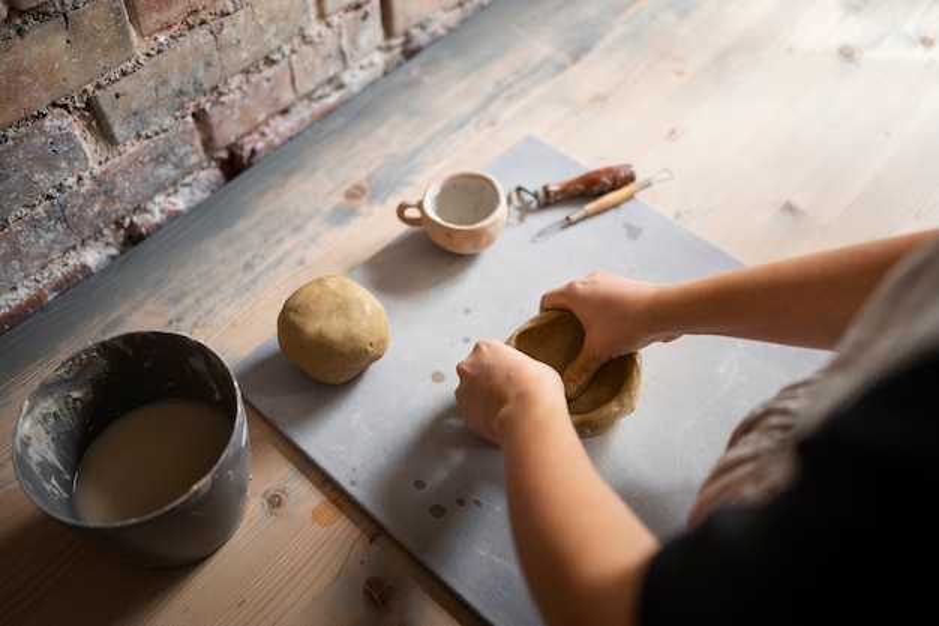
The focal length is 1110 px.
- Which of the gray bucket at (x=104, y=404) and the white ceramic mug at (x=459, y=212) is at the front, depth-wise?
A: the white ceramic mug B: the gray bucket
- B
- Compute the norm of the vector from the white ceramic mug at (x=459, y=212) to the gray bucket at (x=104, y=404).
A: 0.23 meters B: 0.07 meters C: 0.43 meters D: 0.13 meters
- C
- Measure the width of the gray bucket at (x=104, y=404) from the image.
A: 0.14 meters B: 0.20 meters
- B
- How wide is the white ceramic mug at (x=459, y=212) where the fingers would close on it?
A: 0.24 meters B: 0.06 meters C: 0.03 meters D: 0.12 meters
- D
